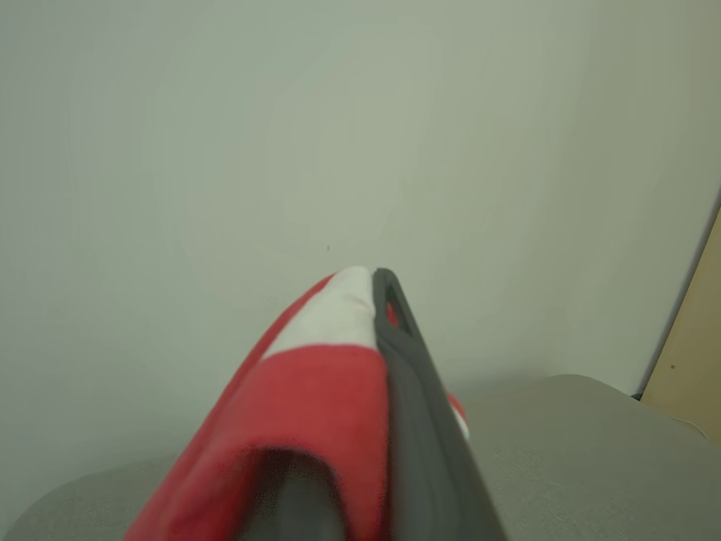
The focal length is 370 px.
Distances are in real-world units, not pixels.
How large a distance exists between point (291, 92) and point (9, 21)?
25.6cm

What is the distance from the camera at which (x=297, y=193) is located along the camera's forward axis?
441 millimetres

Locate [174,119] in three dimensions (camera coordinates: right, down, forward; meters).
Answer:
(-0.189, -0.155, 0.371)

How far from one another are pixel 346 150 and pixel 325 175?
0.127 feet

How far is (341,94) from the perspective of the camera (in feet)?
1.376

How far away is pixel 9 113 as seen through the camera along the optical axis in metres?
0.321

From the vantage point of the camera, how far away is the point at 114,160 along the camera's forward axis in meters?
0.364

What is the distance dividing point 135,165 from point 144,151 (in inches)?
0.69

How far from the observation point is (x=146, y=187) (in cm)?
38.3

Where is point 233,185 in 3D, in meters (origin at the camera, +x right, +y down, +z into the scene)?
(-0.141, -0.096, 0.413)

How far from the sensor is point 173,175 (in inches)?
15.26

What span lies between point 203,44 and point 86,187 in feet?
0.603

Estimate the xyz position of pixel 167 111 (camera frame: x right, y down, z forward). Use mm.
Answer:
(-194, -161, 366)

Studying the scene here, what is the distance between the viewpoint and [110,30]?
327 mm

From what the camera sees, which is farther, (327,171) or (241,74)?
(327,171)

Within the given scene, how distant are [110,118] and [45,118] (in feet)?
0.182

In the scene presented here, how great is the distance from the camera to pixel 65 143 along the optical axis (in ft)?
1.129

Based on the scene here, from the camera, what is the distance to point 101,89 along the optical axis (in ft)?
1.119

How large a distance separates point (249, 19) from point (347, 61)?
109mm
